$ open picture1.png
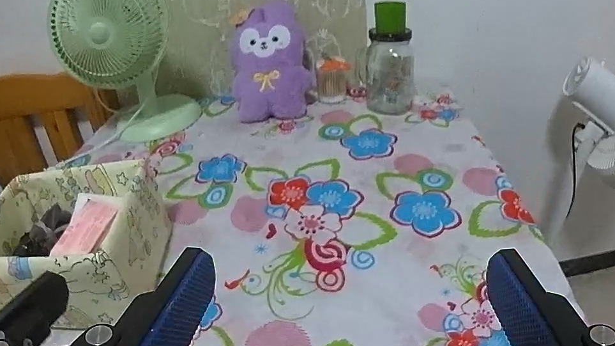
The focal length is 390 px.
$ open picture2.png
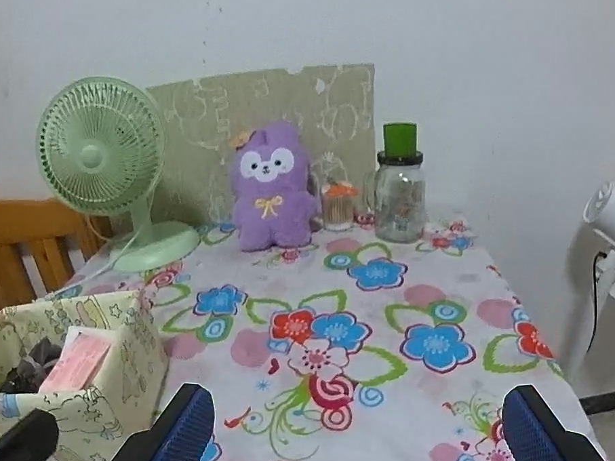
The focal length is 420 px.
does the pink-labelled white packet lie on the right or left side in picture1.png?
left
